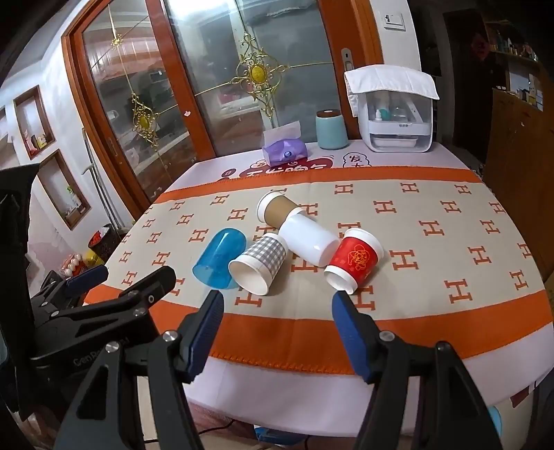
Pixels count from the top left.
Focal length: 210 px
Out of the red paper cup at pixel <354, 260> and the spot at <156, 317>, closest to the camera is the red paper cup at pixel <354, 260>.
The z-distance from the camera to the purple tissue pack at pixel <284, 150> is 64.4 centimeters.
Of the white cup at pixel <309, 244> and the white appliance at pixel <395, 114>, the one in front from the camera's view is the white cup.
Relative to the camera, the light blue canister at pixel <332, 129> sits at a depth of 63.1 centimeters.
